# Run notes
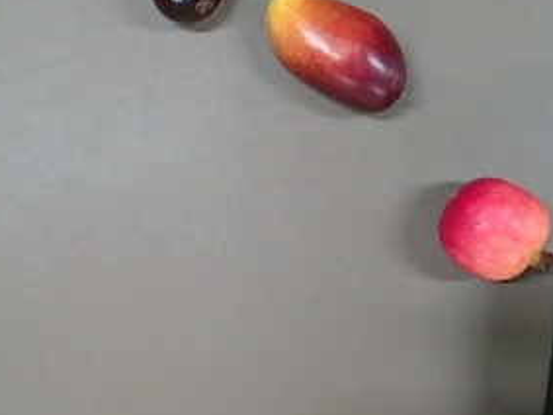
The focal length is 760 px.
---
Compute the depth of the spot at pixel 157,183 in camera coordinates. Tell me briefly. 24.7 inches or so.
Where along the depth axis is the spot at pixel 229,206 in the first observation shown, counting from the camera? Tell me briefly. The camera is 24.7 inches from the spot at pixel 229,206 in the first observation shown.
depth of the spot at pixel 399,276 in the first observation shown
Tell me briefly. Depth: 24.7 inches.
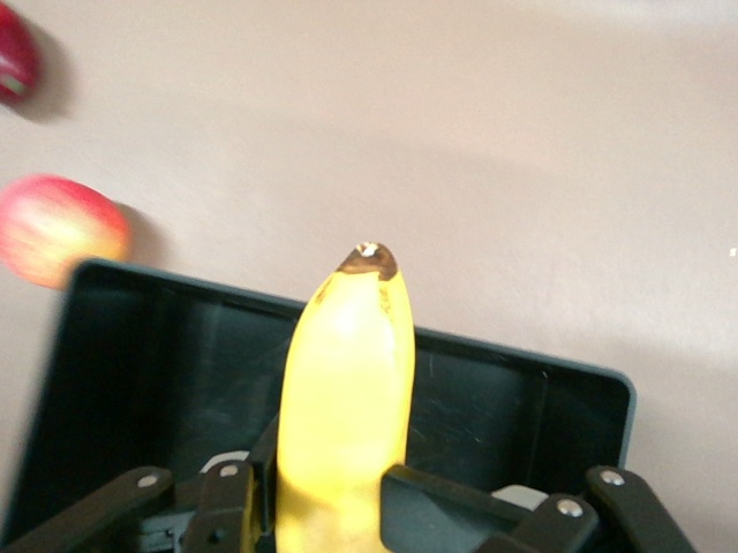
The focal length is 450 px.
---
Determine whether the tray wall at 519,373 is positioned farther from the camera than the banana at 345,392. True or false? True.
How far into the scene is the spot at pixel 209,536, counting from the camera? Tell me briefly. Close to 3.4 inches.
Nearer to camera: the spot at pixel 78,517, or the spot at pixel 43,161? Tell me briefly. It's the spot at pixel 78,517.
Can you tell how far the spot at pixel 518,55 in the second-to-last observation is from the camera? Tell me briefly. I'd say 24.7 inches.
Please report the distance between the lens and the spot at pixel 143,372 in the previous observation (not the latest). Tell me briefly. Roughly 24.8 inches.
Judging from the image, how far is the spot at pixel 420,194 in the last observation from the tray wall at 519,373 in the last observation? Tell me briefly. I'd say 6.1 inches.
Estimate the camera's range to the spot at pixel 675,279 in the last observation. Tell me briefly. It's roughly 13.3 inches from the lens.
